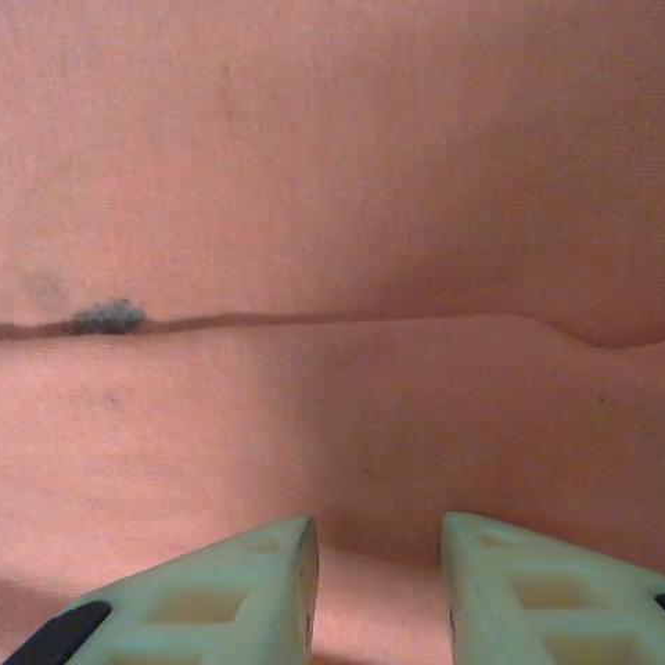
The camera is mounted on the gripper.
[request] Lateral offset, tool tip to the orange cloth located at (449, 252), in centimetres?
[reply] Should be 1.1 cm to the right.
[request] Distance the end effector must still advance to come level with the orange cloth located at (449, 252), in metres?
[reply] Around 0.013 m forward.
